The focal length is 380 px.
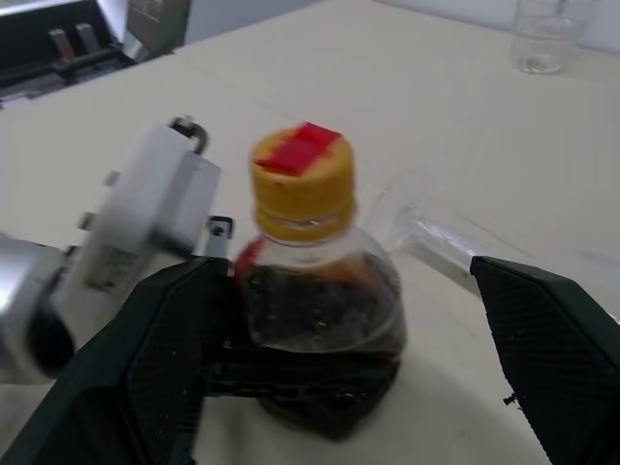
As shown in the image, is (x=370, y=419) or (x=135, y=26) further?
(x=135, y=26)

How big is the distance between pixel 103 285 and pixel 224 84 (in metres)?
0.463

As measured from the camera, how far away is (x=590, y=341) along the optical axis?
6.1cm

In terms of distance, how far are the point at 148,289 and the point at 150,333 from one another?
0.013 meters

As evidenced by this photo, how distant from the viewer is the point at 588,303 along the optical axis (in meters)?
0.069

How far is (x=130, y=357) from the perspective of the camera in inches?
2.28

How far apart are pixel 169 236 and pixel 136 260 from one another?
0.012 m

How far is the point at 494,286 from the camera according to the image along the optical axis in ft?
0.300

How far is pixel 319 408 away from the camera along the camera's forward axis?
6.34 inches

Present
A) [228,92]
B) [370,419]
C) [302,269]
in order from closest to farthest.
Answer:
1. [302,269]
2. [370,419]
3. [228,92]

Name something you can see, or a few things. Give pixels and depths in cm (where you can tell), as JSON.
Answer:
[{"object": "wine glass", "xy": [455, 251]}, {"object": "bottle", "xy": [315, 328], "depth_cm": 12.3}]

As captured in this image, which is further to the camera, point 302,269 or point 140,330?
point 302,269

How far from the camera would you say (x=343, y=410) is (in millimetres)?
165

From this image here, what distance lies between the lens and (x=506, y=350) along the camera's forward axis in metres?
0.086

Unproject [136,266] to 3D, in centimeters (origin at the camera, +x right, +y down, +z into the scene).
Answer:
(-5.1, 0.9, 11.1)

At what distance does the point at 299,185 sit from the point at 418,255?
209 mm

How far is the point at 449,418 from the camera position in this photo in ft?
0.640

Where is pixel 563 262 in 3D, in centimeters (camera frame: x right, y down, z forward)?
(18.1, 1.9, 26.8)
